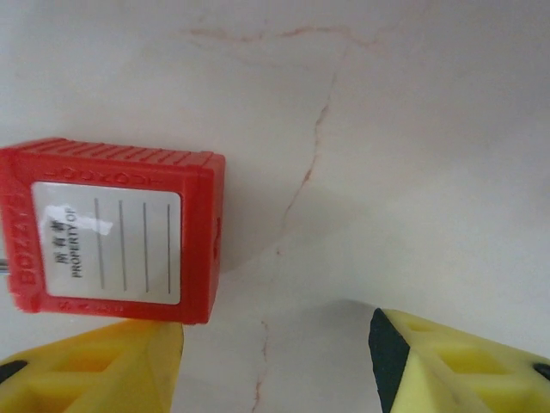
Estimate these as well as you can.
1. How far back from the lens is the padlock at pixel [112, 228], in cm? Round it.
7 centimetres or so.
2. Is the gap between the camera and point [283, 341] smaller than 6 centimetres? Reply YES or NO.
NO
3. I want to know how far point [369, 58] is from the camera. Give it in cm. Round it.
Approximately 8 centimetres.
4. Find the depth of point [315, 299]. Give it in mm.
I'd say 101 millimetres.
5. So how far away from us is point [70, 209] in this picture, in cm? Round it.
Approximately 7 centimetres.
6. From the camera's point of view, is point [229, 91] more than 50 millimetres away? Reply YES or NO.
YES
